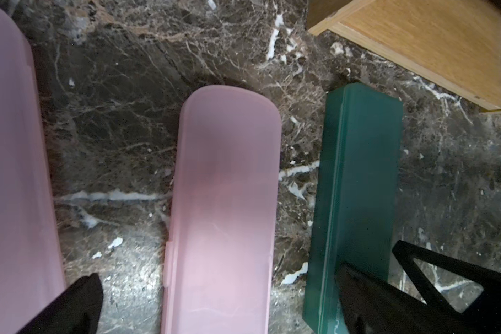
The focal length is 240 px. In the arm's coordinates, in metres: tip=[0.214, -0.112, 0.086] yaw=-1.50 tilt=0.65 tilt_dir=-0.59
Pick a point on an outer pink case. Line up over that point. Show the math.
Outer pink case: pixel (220, 244)
Where the gripper would land: (186, 242)
Offset right in the picture ≈ 0.023 m
Offset up in the picture ≈ -0.005 m
Picture right, in the arm's axes = (cos(yaw), sin(yaw)) = (cos(-1.50), sin(-1.50)) = (0.071, -0.997)
Picture up, in the arm's axes = (-sin(yaw), cos(yaw)) = (0.997, 0.071)
Move = offset right × picture right + offset up × picture up = 0.023 × (0.071, -0.997) + (-0.005) × (0.997, 0.071) = (-0.003, -0.023) m
New position = tip + move = (0.214, -0.112) + (-0.003, -0.023) = (0.211, -0.135) m
Distance to move = √((-0.003)² + (-0.023)²) = 0.023 m
Already lined up (within 0.02 m)? 0.023 ≥ 0.02, so no
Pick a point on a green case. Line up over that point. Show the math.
Green case: pixel (362, 120)
Where the gripper would land: (186, 242)
Offset right in the picture ≈ 0.148 m
Offset up in the picture ≈ 0.078 m
Picture right, in the arm's axes = (cos(yaw), sin(yaw)) = (cos(-1.50), sin(-1.50)) = (0.071, -0.997)
Picture up, in the arm's axes = (-sin(yaw), cos(yaw)) = (0.997, 0.071)
Move = offset right × picture right + offset up × picture up = 0.148 × (0.071, -0.997) + 0.078 × (0.997, 0.071) = (0.088, -0.142) m
New position = tip + move = (0.214, -0.112) + (0.088, -0.142) = (0.302, -0.254) m
Distance to move = √(0.088² + (-0.142)²) = 0.167 m
Already lined up (within 0.02 m)? 0.167 ≥ 0.02, so no
